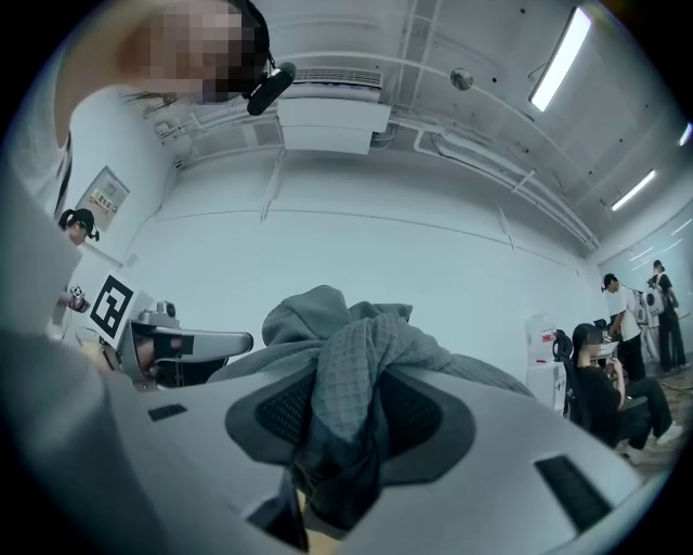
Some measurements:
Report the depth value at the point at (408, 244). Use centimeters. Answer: 129.1 cm, roughly.
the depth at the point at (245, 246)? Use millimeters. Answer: Somewhere near 1178 mm.
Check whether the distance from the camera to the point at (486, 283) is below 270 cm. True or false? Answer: True
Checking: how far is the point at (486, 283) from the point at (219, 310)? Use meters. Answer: approx 2.219 m
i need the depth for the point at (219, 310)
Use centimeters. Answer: Maybe 99.3 cm.
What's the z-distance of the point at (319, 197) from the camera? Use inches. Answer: Looks like 55.8 in.
